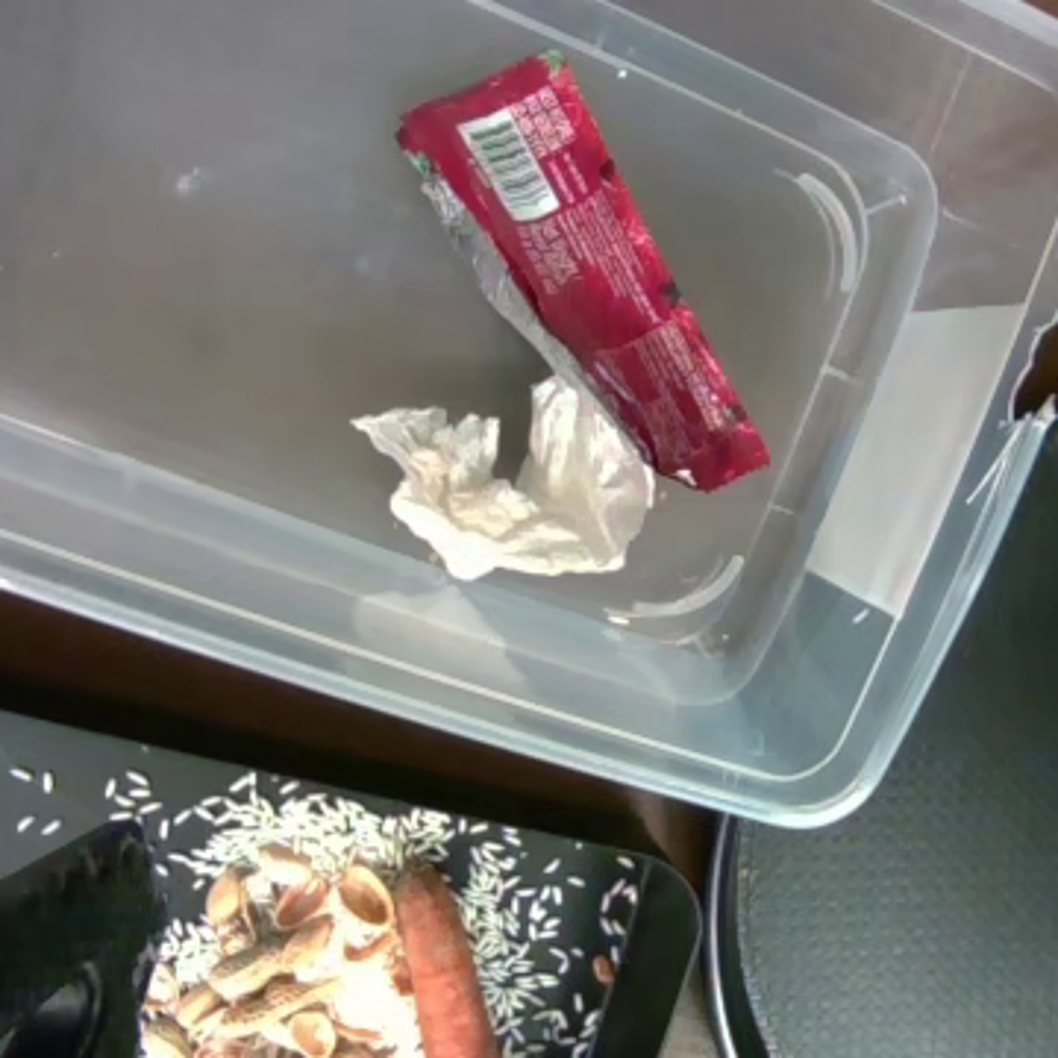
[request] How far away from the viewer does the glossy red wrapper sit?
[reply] About 10.5 in from the camera.
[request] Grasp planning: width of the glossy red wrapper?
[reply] Roughly 1.8 in.
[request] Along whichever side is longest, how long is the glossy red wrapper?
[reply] Probably 5.1 in.
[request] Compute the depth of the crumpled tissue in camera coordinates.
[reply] Close to 10.5 in.
